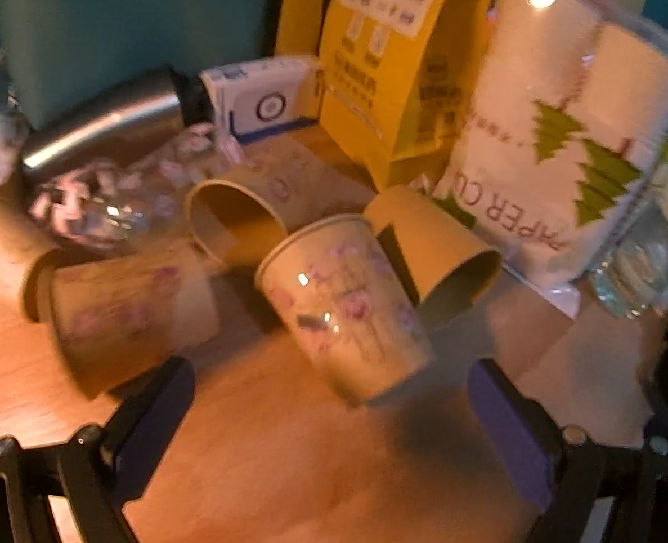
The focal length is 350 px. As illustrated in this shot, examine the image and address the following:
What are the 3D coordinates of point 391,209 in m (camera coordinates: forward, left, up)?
(0.211, -0.036, 0.039)

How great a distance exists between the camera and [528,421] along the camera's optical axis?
0.074 metres

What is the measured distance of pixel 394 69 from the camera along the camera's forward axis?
0.704 feet

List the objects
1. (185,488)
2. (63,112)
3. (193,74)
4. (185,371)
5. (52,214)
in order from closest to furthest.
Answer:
(185,371), (185,488), (52,214), (63,112), (193,74)

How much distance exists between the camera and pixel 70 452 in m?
0.057

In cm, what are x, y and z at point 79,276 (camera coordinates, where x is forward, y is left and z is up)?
(13.2, 12.1, -0.3)

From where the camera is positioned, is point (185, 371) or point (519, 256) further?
point (519, 256)

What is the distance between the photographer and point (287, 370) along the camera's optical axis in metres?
0.190

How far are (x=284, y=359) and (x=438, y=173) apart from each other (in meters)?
0.207

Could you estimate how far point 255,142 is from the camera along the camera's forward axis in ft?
1.049

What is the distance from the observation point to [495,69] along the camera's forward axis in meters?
0.179

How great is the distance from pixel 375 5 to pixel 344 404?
0.924 feet

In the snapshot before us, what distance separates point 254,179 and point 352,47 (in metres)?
0.158

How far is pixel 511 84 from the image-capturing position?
175 mm

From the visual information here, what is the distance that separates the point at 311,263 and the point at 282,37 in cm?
25.5

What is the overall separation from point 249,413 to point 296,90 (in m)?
0.283

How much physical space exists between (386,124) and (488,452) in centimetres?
23.6

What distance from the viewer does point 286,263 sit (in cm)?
16.5

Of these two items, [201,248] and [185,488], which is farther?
[201,248]

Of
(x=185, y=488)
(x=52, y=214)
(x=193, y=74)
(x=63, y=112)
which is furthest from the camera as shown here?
(x=193, y=74)

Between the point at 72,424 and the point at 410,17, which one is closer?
the point at 72,424

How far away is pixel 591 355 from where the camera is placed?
21.9cm

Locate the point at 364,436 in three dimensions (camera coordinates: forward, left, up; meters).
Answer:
(0.172, -0.017, -0.089)
